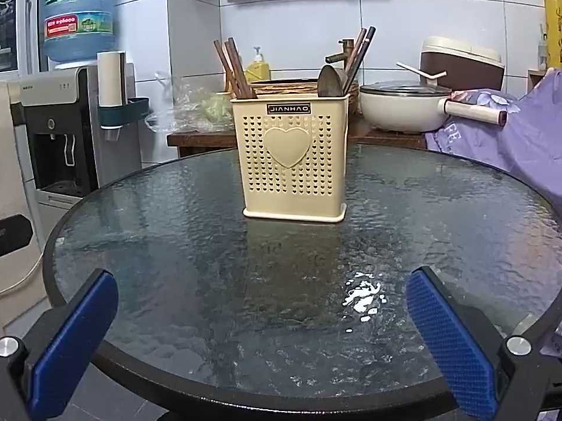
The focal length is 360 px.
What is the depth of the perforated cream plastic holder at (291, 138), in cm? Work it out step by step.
True size: about 15.9 cm
Edge pixels: (287, 219), (290, 94)
Apparent size = sqrt((290 - 287)^2 + (219 - 94)^2) = 125 px
Distance from the camera = focal length * true size / apparent size = 360 * 15.9 / 125 = 45.8 cm
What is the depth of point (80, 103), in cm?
97.0
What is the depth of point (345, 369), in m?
0.213
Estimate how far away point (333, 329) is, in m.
0.256
